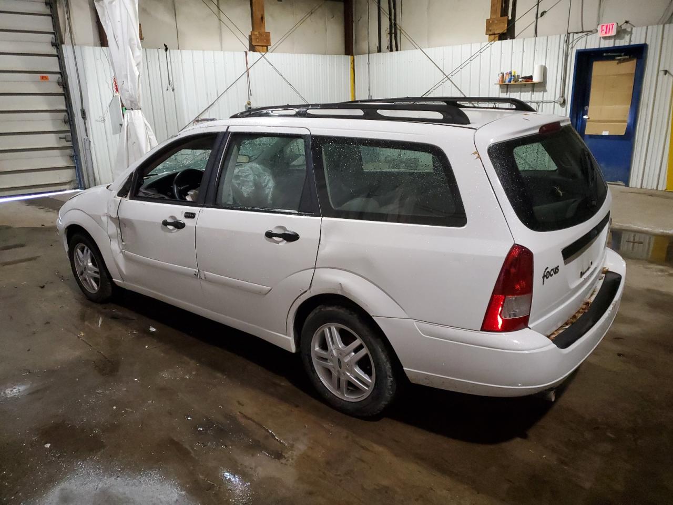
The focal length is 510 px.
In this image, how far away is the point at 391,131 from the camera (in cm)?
248

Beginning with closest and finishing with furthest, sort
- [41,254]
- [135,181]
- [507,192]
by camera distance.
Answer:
[507,192]
[135,181]
[41,254]

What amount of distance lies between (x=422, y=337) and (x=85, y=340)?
108 inches

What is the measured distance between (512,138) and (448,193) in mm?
408

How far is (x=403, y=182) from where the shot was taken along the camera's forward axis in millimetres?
2471

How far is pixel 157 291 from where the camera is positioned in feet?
12.3

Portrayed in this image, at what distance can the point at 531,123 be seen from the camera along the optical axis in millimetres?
2516

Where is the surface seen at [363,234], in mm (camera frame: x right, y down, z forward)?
(130, -86, 2475)

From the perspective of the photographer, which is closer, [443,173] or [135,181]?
[443,173]

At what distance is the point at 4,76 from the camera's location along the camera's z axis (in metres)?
9.02

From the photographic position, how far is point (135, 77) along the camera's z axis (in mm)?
8062

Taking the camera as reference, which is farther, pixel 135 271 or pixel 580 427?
pixel 135 271

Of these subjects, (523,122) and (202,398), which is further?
(202,398)

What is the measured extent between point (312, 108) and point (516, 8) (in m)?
8.46

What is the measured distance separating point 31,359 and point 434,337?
2921mm

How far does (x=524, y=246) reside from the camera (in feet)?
6.89

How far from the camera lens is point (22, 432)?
2764 millimetres

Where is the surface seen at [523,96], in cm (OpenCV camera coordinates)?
(363, -302, 982)

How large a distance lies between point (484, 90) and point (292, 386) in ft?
29.1

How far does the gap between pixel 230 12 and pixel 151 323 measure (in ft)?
29.8

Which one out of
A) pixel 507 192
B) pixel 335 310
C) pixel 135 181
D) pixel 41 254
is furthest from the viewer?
pixel 41 254

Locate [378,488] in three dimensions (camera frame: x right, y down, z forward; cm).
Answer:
(19, 106, 228)

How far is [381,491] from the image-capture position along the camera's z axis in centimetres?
226
